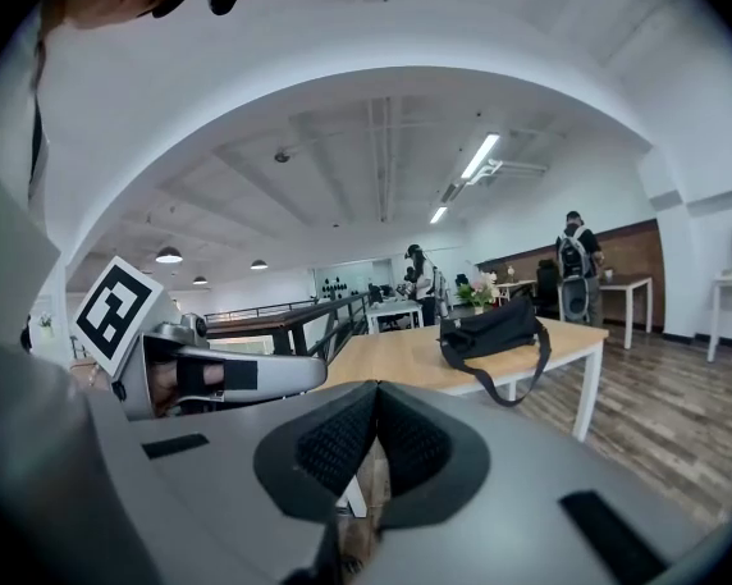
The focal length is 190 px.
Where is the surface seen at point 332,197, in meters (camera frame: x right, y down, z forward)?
(-0.910, -2.488, 4.764)

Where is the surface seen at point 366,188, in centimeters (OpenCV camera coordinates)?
(-0.3, -261.8, 453.2)

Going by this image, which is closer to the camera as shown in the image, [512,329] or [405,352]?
[512,329]

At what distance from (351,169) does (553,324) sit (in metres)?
4.25

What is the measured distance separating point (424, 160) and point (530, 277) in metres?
3.37

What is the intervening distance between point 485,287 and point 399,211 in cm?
553.5

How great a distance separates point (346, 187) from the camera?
441.6 cm

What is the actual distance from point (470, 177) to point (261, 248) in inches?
243.52

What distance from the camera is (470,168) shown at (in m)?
2.64

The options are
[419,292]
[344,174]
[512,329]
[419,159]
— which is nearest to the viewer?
[512,329]

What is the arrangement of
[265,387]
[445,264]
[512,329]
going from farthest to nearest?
[445,264] > [512,329] > [265,387]

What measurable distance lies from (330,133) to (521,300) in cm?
347.5

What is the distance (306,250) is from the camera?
19.514 ft

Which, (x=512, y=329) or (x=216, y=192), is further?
(x=216, y=192)

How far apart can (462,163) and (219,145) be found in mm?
4484

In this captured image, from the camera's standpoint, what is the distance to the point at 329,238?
5.95m

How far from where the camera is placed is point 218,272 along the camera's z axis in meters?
5.90

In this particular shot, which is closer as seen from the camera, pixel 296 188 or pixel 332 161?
pixel 332 161

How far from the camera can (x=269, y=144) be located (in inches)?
102.34

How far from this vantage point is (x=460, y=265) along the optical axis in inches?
222.44

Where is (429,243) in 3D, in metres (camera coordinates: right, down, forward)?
(1.990, -1.538, 5.798)

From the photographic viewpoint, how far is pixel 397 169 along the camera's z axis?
3683 millimetres

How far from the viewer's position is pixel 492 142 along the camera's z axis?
1.95m
